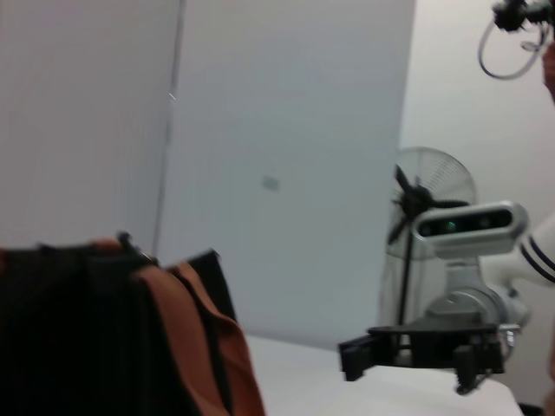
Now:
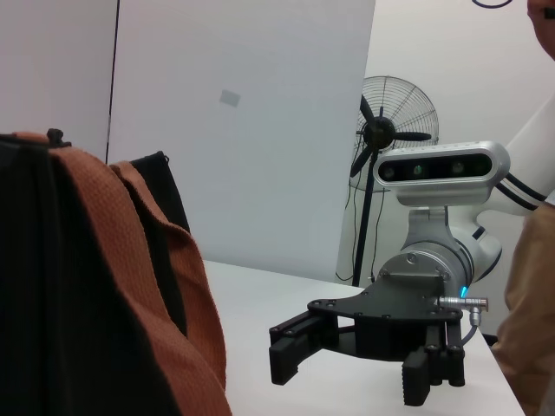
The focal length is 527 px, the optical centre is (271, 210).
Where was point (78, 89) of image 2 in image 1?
[134, 181]
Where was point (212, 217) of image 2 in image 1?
[255, 294]
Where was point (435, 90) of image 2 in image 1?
[471, 159]
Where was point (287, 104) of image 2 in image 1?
[323, 188]
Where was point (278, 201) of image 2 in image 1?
[317, 279]
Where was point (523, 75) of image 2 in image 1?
out of view
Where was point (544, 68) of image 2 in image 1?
out of view
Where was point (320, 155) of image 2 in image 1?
[356, 235]
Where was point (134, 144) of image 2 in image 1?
[183, 227]
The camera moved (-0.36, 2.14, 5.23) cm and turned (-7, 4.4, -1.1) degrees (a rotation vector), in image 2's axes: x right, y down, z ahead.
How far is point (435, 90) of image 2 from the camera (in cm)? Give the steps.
In image 1: (471, 159)
Lens distortion: small
With the camera's turn undone = (471, 159) rotated by (7, -4.4, 1.1) degrees = (431, 99)
Shift in y = 99 − 90 = 9 px, too small to triangulate
Depth by eye ≈ 209.4 cm
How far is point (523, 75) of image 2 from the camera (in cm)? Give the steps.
In image 1: out of view, so can't triangulate
Depth by eye ≈ 205.7 cm
